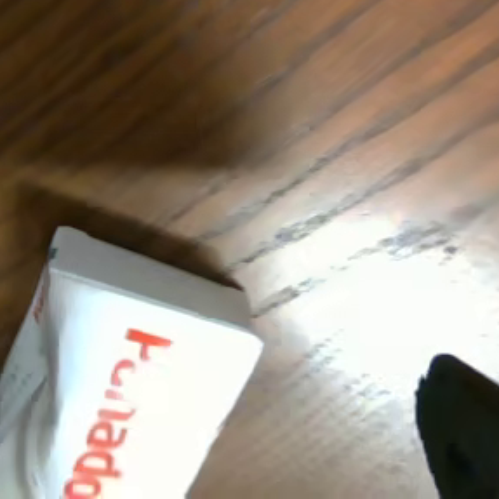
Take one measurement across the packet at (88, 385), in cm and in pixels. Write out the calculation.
Actual size ≈ 5.4 cm
Endpoints: (9, 356), (218, 434)
Apparent size = √((218 - 9)² + (434 - 356)²) = 223 px
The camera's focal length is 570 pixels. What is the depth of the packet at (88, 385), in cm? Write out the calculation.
Distance from the camera = focal length × actual size / apparent size = 570 × 5.4 / 223 = 13.8 cm
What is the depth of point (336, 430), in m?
0.166
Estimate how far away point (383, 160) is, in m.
0.144
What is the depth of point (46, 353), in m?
0.127
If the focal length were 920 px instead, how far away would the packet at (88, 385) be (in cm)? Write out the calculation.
Distance from the camera = focal length × actual size / apparent size = 920 × 5.4 / 223 = 22.3 cm
